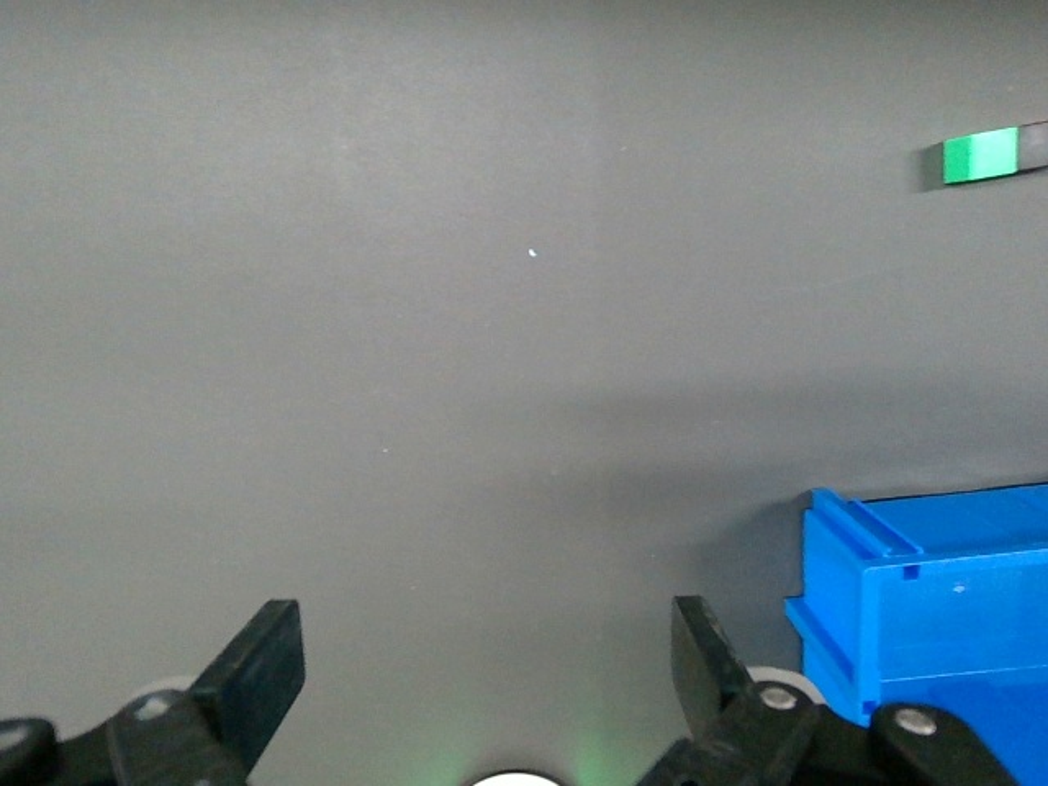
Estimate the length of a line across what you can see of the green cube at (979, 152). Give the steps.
Physical span ≈ 3.5 cm
Endpoints: (977, 134), (984, 178)
Span in pixels = √((984 − 977)² + (178 − 134)²) = 45 px
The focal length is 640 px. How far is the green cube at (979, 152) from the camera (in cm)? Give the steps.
Distance from the camera = focal length × physical span / span in pixels = 640 × 3.5 / 45 = 49.8 cm
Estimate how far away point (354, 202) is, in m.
0.54
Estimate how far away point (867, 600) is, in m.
0.48
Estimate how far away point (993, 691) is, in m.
0.63
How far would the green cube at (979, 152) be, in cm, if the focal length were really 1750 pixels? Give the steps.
Distance from the camera = focal length × physical span / span in pixels = 1750 × 3.5 / 45 = 136.1 cm
